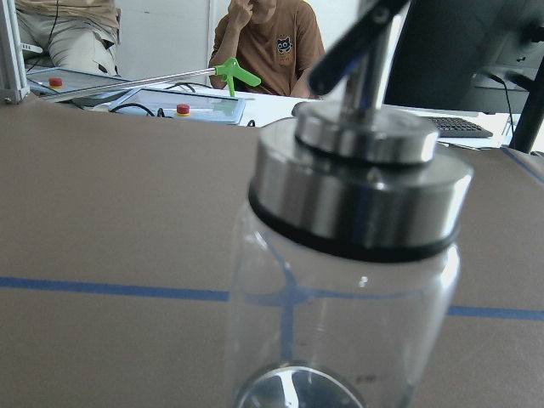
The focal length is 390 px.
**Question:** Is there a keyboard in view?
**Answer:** Yes, in the background.

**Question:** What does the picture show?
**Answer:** A clear container with a metal lid stands on a brown surface marked with blue lines, with people and equipment in the background.

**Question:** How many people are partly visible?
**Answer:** Two people are partly visible.

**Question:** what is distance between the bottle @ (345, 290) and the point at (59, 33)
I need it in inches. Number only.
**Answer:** 65.0

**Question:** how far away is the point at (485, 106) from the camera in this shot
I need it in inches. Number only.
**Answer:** 31.4

